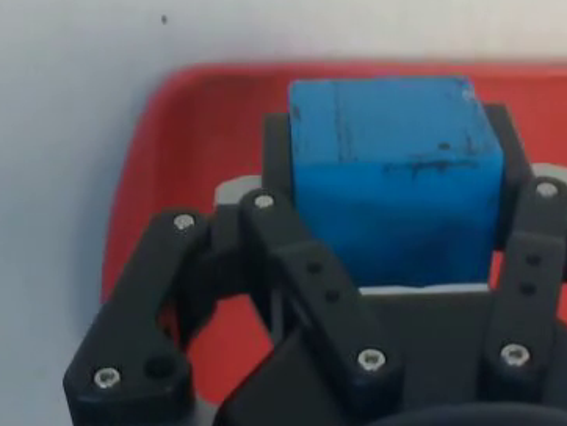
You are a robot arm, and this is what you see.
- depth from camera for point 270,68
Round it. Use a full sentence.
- Measured from the camera, point 270,68 is 36cm away.
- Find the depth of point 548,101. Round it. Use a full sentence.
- Point 548,101 has a depth from the camera of 37cm.
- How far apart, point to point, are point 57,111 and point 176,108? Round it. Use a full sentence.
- Taking depth into account, point 57,111 and point 176,108 are 5cm apart.
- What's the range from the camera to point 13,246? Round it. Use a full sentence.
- The distance from the camera to point 13,246 is 41cm.
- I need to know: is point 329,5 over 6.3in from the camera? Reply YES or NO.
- YES.
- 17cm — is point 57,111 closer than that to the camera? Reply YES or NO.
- NO.
